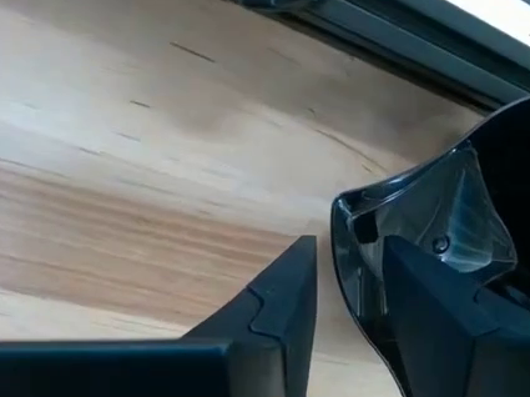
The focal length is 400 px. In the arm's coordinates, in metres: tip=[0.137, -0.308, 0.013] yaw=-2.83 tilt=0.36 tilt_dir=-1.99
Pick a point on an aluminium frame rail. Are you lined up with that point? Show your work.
Aluminium frame rail: at (410, 31)
Where the gripper would land: (347, 242)
Gap right in the image ≈ 0.020 m
Gap up in the image ≈ 0.061 m
Image right, in the arm's axes = (cos(yaw), sin(yaw)) = (cos(-2.83), sin(-2.83)) = (-0.952, -0.307)
Image up, in the arm's axes = (-sin(yaw), cos(yaw)) = (0.307, -0.952)
Move = gap right × image right + gap up × image up = 0.020 × (-0.952, -0.307) + 0.061 × (0.307, -0.952) = (0.000, -0.064) m
New position = tip + move = (0.137, -0.308) + (0.000, -0.064) = (0.137, -0.372) m
Distance to move = √(0.000² + (-0.064)²) = 0.064 m
Lined up (within 0.02 m)? 0.064 ≥ 0.02, so no
